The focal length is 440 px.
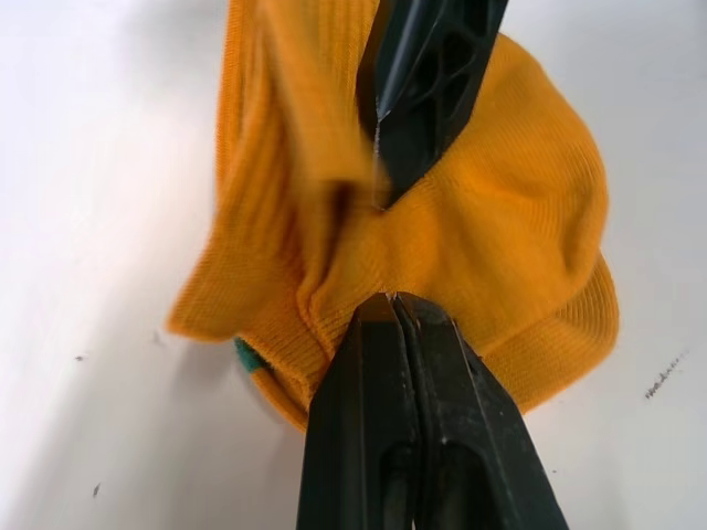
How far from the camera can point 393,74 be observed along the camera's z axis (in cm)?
8.6

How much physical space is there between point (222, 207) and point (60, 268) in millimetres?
53

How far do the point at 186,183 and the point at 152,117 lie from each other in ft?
0.10

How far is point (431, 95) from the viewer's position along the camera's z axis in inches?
3.57

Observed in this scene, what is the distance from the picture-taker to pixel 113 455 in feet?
0.29

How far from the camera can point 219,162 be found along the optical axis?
0.11m

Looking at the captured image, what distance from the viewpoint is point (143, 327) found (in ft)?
0.33

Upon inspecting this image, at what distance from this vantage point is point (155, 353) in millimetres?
98

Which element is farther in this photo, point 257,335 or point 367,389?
point 257,335

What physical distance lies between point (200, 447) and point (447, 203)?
0.08 m

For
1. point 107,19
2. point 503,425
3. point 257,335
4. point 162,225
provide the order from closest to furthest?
point 503,425
point 257,335
point 162,225
point 107,19

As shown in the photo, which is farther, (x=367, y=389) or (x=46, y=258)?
(x=46, y=258)

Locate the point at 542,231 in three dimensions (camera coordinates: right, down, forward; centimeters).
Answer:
(4.7, -0.8, 10.8)

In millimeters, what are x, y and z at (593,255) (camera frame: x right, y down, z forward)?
(59, -2, 105)

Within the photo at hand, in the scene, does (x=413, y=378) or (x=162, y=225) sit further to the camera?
(x=162, y=225)

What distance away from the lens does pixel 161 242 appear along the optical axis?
0.11 metres

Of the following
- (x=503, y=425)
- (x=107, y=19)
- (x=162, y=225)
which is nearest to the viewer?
(x=503, y=425)

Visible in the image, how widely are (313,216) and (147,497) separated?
66 millimetres

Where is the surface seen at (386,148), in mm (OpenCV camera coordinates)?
(7, -24, 91)

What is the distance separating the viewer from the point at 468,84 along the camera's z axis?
0.305 ft

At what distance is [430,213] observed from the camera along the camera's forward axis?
0.11 metres

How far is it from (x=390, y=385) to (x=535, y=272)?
2.14 inches

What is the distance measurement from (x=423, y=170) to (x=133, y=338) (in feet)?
0.25
